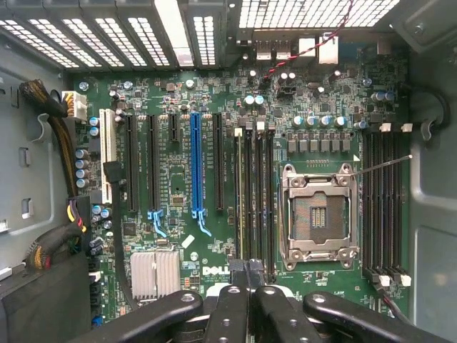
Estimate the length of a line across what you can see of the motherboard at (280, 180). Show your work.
Actual size: about 31.7 cm
Opposite edges: (79, 188), (407, 176)
Size in pixels = sqrt((407 - 79)^2 + (188 - 176)^2) = 328 px
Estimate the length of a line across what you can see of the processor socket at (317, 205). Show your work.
Actual size: about 8.3 cm
Opposite edges: (317, 175), (318, 261)
Size in pixels = sqrt((318 - 317)^2 + (261 - 175)^2) = 86 px
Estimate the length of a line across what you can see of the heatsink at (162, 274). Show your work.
Actual size: about 4.5 cm
Opposite edges: (132, 276), (179, 273)
Size in pixels = sqrt((179 - 132)^2 + (276 - 273)^2) = 47 px
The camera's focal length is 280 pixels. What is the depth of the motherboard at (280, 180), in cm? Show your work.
Distance from the camera = focal length * actual size / size in pixels = 280 * 31.7 / 328 = 27.1 cm
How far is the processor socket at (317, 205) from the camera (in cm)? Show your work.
Distance from the camera = focal length * actual size / size in pixels = 280 * 8.3 / 86 = 27.0 cm
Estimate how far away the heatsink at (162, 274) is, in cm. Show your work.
Distance from the camera = focal length * actual size / size in pixels = 280 * 4.5 / 47 = 26.8 cm
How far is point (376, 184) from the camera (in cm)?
26.9
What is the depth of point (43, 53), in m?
0.22
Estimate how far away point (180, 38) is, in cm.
20.2
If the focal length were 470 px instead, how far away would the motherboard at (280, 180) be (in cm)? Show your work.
Distance from the camera = focal length * actual size / size in pixels = 470 * 31.7 / 328 = 45.4 cm
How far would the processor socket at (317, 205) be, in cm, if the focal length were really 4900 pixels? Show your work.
Distance from the camera = focal length * actual size / size in pixels = 4900 * 8.3 / 86 = 472.9 cm
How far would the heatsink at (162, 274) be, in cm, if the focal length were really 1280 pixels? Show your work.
Distance from the camera = focal length * actual size / size in pixels = 1280 * 4.5 / 47 = 122.6 cm
